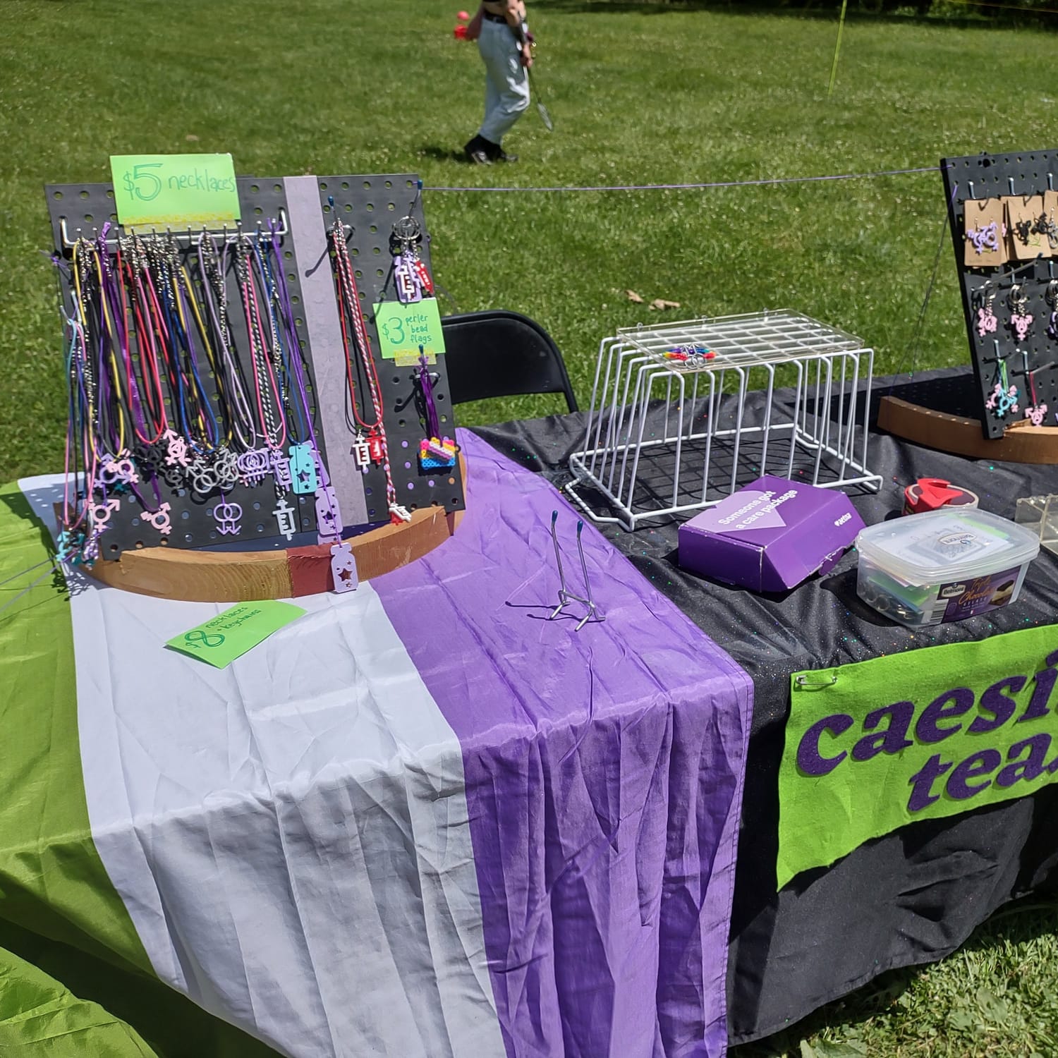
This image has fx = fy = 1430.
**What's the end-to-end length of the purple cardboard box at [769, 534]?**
18.9 centimeters

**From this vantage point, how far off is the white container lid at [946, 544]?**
140.9 centimeters

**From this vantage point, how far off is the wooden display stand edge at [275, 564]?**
137.7 centimeters

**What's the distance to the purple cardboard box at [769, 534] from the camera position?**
141.4 centimeters

